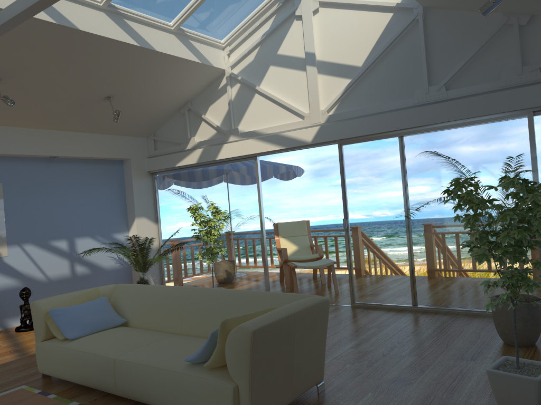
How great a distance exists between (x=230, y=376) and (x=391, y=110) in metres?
3.58

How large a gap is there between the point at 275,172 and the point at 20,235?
3.85 m

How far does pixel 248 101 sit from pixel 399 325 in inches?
140

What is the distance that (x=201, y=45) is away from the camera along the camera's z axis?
6.25 metres

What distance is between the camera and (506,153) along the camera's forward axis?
4.55 metres

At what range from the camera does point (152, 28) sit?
559 cm

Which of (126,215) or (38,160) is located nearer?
(38,160)

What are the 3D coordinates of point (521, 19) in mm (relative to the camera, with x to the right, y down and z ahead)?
(2360, -1719, 4401)

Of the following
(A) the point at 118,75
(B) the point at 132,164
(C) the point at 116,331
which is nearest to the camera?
(C) the point at 116,331

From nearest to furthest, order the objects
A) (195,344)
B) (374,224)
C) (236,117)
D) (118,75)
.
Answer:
(195,344) → (374,224) → (118,75) → (236,117)

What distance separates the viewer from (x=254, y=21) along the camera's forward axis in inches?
247

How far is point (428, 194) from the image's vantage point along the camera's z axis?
5.02 meters

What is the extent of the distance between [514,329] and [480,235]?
576mm

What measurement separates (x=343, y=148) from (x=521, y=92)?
1.95 m

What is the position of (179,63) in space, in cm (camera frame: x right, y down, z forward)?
(-117, -180, 603)

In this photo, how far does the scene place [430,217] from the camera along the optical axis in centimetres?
501

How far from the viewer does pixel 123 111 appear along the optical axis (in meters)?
6.63

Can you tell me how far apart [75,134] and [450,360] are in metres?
5.61

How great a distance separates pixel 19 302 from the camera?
608 centimetres

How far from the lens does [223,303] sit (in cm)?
356

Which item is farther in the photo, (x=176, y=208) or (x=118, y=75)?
(x=176, y=208)

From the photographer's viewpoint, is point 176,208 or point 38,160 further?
point 176,208

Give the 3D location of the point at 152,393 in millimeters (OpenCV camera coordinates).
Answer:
(-748, 1213, 2967)
